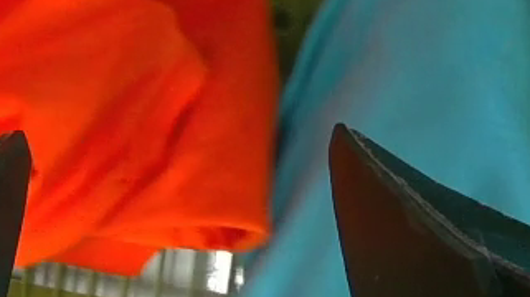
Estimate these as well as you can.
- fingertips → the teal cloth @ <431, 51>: 9.5 cm.
